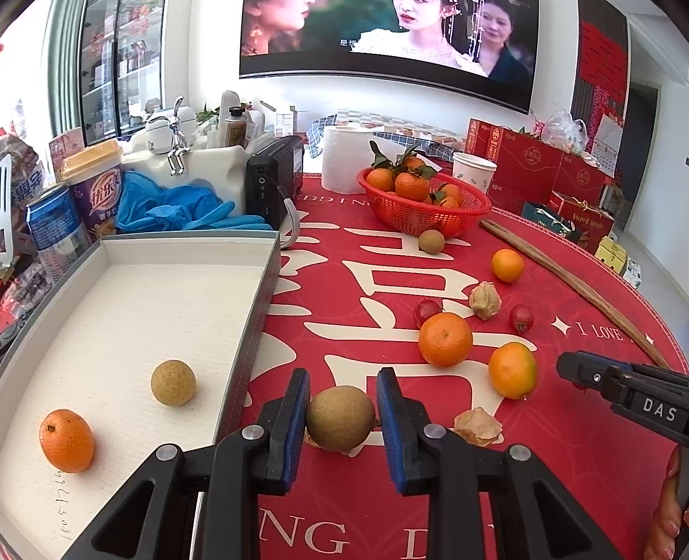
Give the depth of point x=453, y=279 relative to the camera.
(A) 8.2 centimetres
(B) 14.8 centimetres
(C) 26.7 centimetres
(C)
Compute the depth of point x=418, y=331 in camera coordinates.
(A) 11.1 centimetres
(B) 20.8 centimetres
(B)
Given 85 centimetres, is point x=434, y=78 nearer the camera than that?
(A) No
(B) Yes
(A)
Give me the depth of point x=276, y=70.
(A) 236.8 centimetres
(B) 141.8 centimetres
(B)
